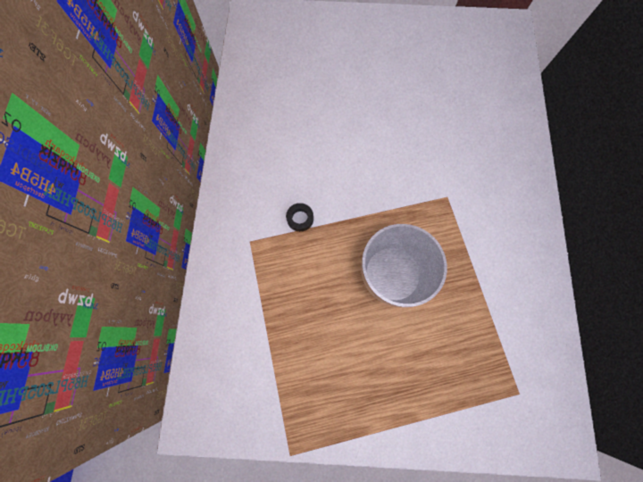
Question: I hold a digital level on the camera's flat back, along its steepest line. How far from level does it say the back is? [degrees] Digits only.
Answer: 16

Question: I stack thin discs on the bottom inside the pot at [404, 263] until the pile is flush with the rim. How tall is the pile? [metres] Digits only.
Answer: 0.094

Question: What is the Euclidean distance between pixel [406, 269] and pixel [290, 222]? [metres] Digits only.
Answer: 0.245

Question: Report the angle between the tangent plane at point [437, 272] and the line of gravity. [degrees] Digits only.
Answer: 5

